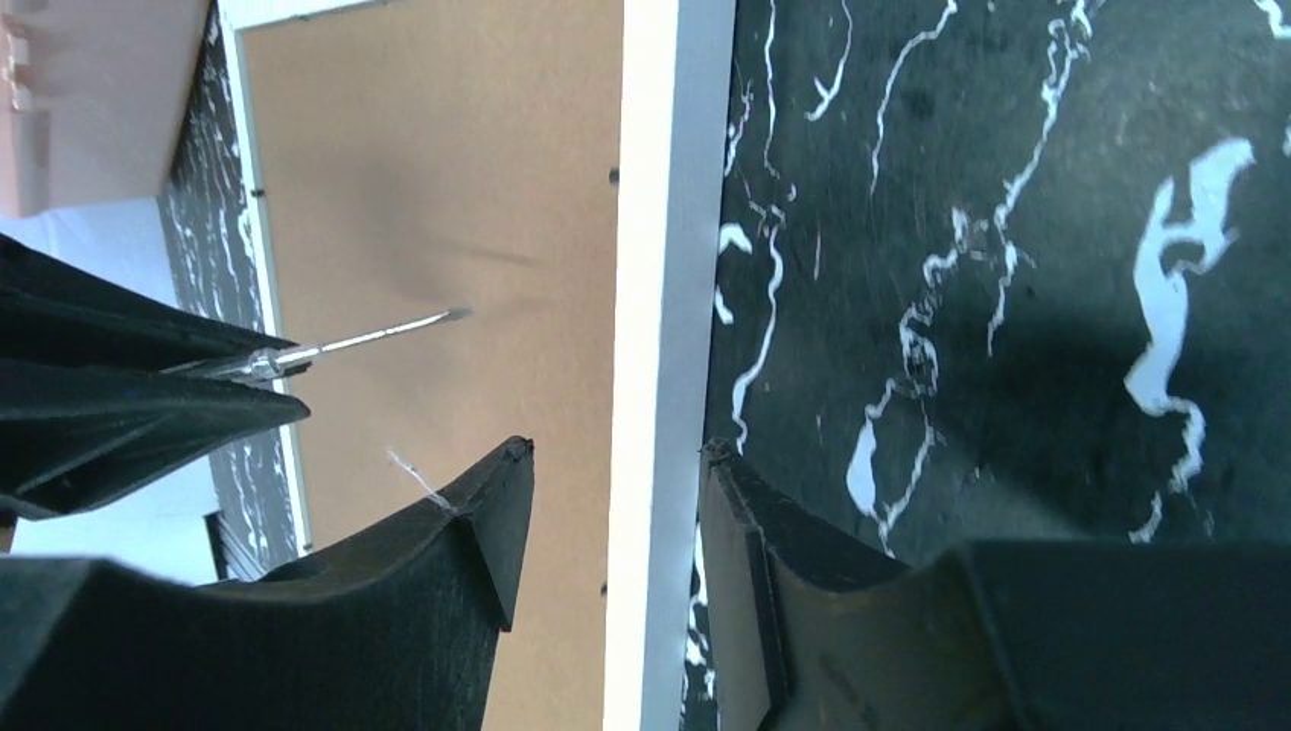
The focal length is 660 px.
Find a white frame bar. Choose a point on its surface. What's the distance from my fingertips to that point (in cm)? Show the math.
Where the fingertips would meet: at (611, 450), depth ≈ 14.9 cm
White frame bar: at (661, 79), depth ≈ 17.1 cm
Ahead = object depth - fingertip depth = 17.1 - 14.9 = 2.2 cm
Right of the fingertips ≈ 1.2 cm
Down from the fingertips ≈ -9.4 cm
Total distance = √(ahead² + right² + down²) = √(2.2² + 1.2² + (-9.4)²) = 9.7 cm
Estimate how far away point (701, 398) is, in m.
0.21
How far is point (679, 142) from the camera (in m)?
0.18
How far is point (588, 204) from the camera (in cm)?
20.7
